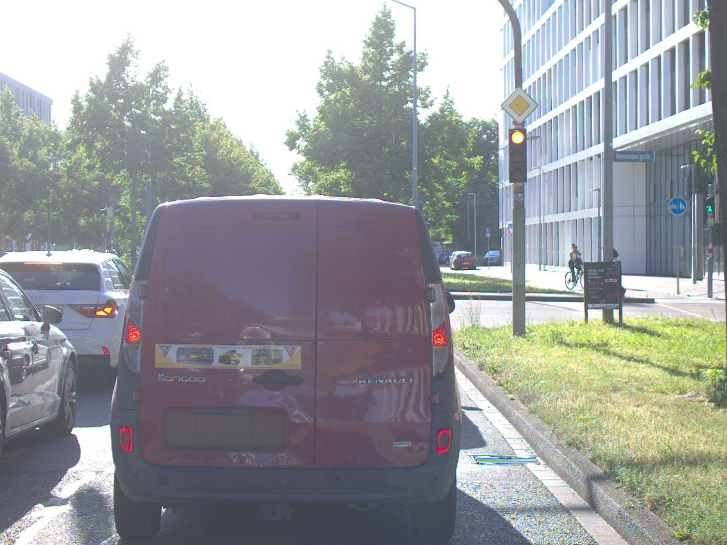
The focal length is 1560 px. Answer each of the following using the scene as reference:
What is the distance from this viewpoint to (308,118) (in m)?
69.7

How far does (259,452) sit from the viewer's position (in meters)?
7.48

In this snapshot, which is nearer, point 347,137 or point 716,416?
point 716,416

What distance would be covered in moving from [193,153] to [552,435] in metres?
57.6

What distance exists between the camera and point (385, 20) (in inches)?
2695

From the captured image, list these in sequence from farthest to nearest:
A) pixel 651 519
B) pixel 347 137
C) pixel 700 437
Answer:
pixel 347 137 → pixel 700 437 → pixel 651 519

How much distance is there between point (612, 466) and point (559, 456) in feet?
3.65

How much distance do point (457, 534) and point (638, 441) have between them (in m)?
3.64

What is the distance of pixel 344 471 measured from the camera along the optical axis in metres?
7.44

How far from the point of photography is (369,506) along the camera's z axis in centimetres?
746

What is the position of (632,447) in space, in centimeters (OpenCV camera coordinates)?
(183, 119, 1066)

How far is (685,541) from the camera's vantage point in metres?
7.62

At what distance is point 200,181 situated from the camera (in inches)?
3029

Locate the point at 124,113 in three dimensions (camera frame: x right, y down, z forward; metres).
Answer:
(-10.31, -6.82, 67.14)

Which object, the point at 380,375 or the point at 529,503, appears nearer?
the point at 380,375

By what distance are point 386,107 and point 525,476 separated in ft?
184

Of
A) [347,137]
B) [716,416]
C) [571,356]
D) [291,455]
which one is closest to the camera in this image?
[291,455]

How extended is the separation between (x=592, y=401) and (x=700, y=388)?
191cm

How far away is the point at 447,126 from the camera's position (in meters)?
66.2

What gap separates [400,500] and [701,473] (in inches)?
113

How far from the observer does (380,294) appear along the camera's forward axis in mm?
7521

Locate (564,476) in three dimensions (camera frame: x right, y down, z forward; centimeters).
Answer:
(140, 141, 1086)

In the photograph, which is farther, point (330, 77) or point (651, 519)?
point (330, 77)
